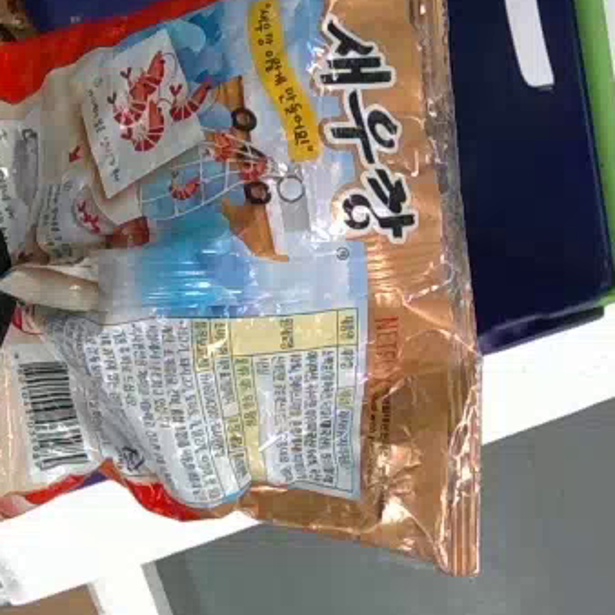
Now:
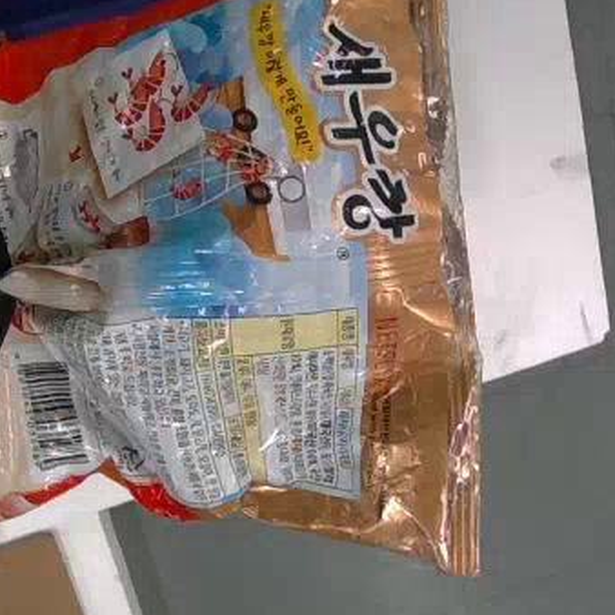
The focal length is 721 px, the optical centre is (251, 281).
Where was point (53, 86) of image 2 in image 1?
moved
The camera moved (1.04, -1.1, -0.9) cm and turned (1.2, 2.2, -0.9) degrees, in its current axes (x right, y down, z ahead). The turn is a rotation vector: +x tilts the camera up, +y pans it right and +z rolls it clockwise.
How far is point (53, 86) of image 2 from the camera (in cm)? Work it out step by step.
Same point in image 1: it moved, so can't triangulate
Depth by eye: about 19.6 cm
